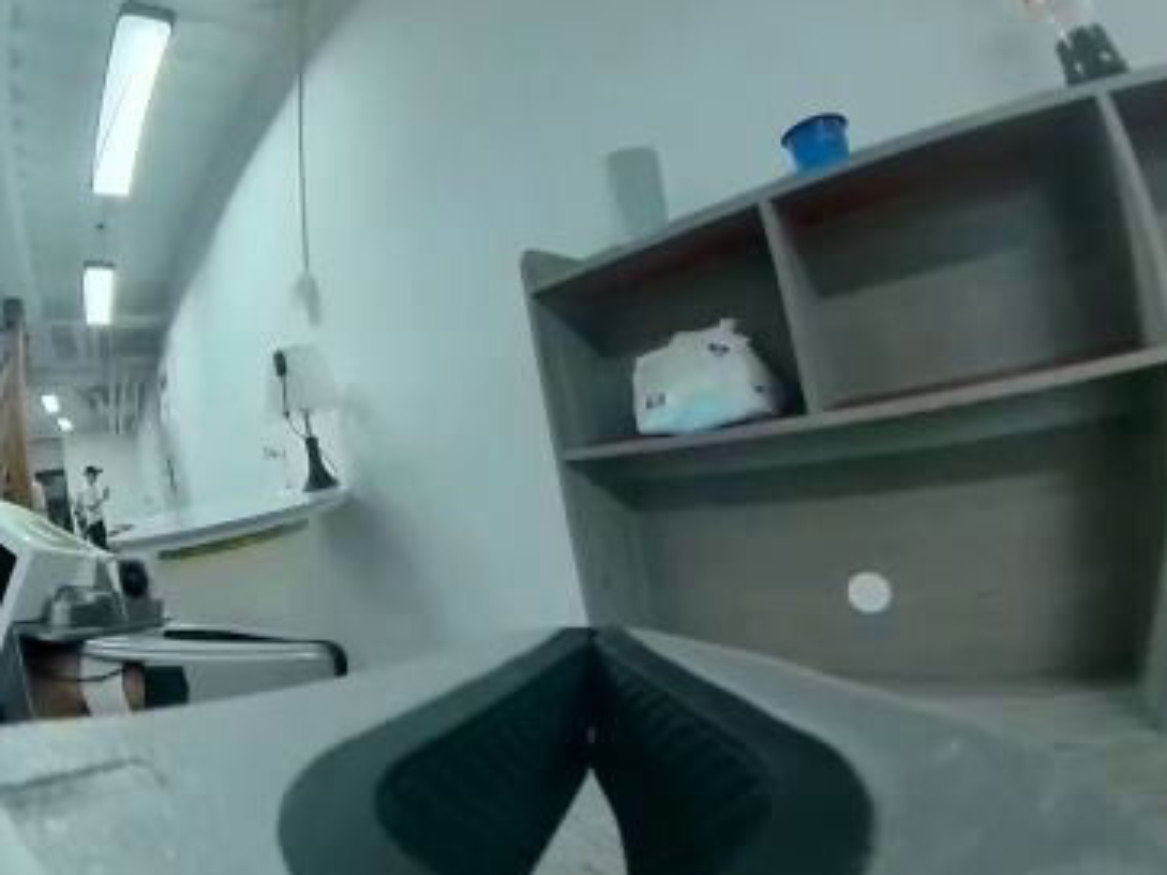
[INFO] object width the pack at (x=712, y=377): 5.6 inches.
